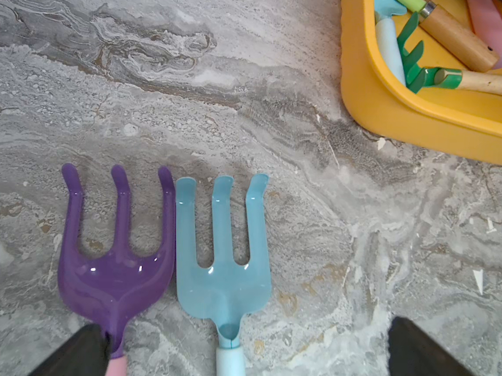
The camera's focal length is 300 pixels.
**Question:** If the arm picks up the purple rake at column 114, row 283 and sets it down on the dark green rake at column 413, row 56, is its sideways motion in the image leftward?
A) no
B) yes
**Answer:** A)

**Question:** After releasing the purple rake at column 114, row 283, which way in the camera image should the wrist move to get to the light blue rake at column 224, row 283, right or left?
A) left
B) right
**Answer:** B)

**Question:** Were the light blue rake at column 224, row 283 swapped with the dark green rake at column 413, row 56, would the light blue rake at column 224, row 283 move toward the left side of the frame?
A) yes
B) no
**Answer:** B)

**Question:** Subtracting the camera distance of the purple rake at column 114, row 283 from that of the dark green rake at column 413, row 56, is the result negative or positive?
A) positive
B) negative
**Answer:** A)

